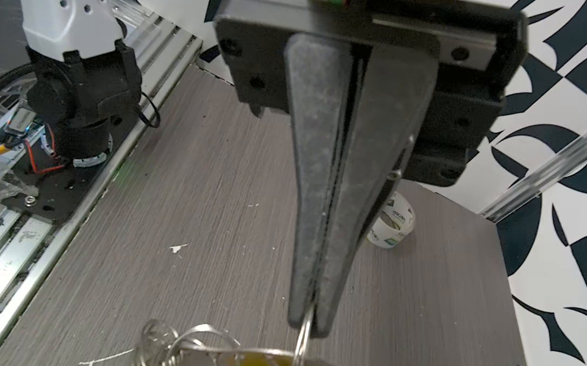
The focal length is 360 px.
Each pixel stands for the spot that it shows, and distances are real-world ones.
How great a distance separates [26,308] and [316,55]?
15.59 inches

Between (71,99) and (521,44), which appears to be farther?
(71,99)

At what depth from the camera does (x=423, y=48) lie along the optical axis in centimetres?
10.5

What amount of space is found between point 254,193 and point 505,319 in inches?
20.10

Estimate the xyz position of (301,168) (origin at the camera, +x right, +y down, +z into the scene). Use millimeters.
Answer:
(3, -3, 104)

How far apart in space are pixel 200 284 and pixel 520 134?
661 mm

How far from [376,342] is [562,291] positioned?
0.40 meters

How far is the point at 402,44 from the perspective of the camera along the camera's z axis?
106mm

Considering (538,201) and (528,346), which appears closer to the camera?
(528,346)

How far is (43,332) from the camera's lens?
357mm

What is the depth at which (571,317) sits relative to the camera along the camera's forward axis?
0.57m

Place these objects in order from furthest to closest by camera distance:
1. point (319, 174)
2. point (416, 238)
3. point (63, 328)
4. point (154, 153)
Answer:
point (416, 238)
point (154, 153)
point (63, 328)
point (319, 174)

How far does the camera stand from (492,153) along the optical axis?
743 mm

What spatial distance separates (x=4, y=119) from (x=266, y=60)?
46.3 cm

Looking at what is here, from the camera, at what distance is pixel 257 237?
509 mm

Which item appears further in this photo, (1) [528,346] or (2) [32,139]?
(1) [528,346]

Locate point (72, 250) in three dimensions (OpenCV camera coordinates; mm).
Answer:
(-232, 69, 410)

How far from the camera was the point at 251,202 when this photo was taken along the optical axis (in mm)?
538

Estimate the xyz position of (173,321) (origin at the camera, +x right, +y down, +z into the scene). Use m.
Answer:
(-0.130, 0.144, 0.404)

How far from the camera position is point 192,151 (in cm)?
55.2

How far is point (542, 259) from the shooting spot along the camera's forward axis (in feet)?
2.20

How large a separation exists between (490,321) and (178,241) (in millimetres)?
541

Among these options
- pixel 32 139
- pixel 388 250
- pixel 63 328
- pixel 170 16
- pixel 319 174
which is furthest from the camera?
pixel 170 16
